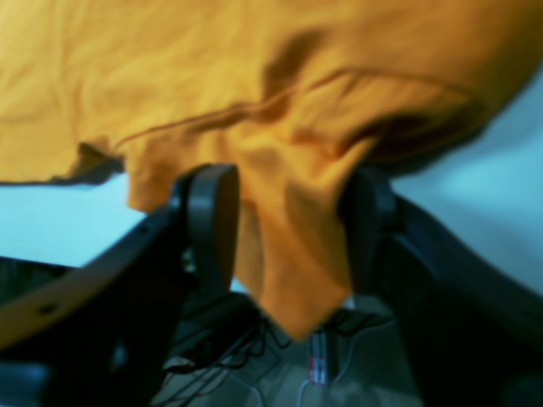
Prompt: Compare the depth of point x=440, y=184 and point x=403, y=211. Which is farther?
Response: point x=440, y=184

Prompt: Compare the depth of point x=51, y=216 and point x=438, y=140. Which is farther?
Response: point x=51, y=216

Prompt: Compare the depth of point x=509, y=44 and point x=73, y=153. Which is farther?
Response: point x=73, y=153

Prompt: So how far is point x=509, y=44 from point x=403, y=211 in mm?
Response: 59 mm

